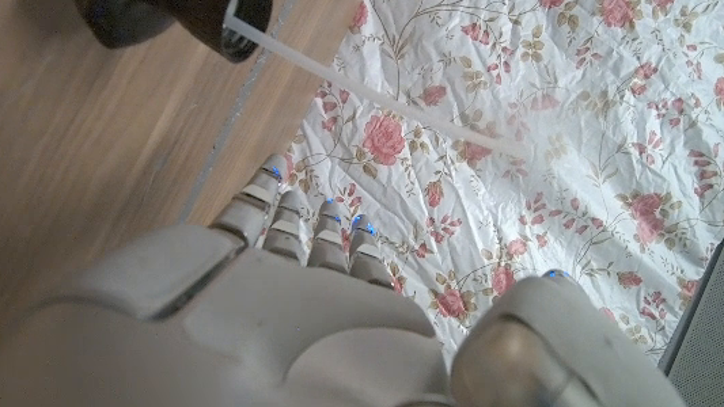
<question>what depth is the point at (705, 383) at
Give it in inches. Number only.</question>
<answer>43.6</answer>
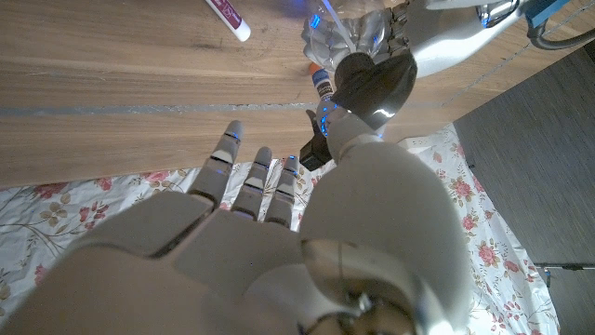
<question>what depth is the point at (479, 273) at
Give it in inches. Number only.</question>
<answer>30.3</answer>
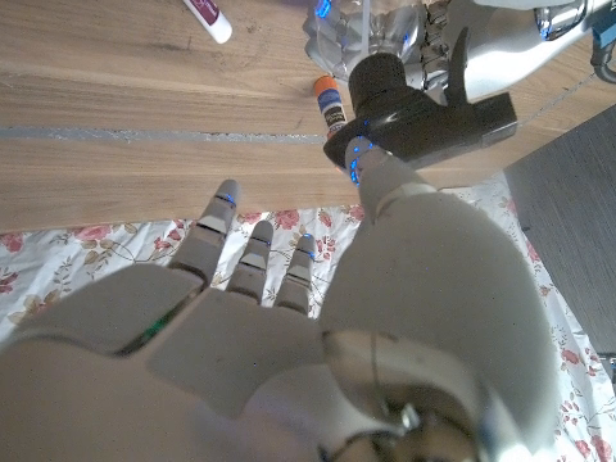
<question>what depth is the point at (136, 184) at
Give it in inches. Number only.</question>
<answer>17.6</answer>
